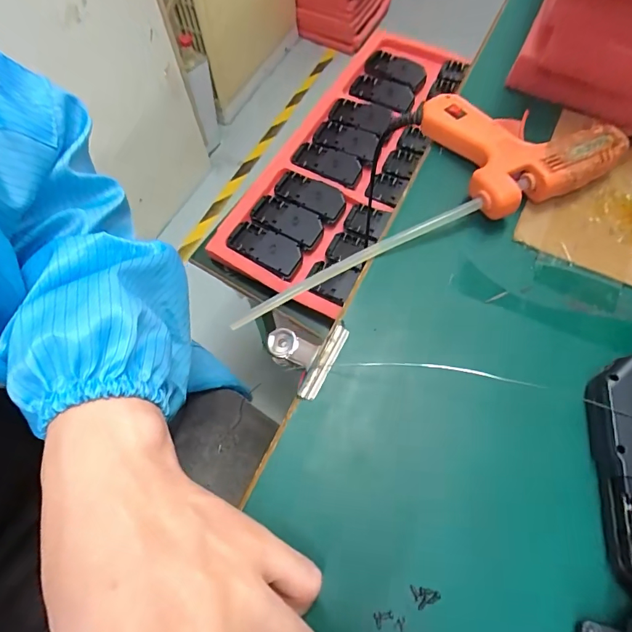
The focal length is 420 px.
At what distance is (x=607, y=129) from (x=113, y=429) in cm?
35.9

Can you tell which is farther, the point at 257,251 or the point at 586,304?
the point at 257,251

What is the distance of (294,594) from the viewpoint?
189 mm

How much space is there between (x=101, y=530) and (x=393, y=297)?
8.05 inches

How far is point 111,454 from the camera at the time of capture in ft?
0.643

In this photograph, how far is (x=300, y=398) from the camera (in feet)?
0.817

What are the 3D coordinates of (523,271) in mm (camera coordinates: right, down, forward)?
(137, -30, 280)

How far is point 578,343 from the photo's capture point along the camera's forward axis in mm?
261

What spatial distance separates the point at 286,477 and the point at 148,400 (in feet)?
0.282

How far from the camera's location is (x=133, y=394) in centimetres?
22.1

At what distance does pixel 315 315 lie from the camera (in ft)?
1.960

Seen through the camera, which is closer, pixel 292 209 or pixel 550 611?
pixel 550 611

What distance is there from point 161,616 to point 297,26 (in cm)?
175.5

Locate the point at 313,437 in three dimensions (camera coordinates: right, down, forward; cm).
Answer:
(-0.1, 7.0, 24.3)

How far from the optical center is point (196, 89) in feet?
3.909

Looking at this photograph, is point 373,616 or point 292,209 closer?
point 373,616

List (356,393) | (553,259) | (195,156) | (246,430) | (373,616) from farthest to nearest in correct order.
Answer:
1. (195,156)
2. (246,430)
3. (553,259)
4. (356,393)
5. (373,616)

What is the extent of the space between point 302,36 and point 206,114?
1.918 ft

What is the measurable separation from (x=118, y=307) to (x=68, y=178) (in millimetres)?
122

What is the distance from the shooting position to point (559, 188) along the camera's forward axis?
0.290 metres

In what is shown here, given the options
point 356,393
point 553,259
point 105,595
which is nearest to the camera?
point 105,595

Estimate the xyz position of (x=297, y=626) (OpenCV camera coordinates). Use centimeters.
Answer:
(-0.7, 12.8, 17.4)

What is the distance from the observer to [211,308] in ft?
2.294
